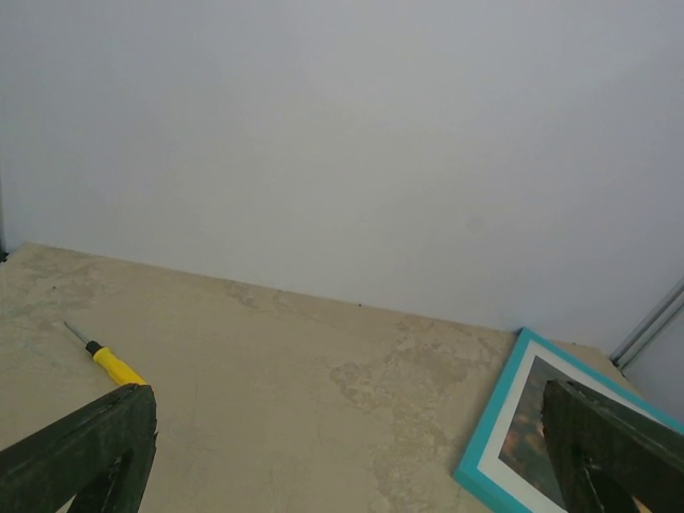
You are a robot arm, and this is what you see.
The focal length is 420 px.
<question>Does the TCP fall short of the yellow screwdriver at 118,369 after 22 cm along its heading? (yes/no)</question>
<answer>Yes.</answer>
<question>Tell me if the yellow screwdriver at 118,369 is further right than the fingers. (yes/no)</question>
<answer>No.</answer>
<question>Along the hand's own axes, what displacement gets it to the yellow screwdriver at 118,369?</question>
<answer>Left 24.9 cm, down 23.2 cm, forward 28.1 cm.</answer>
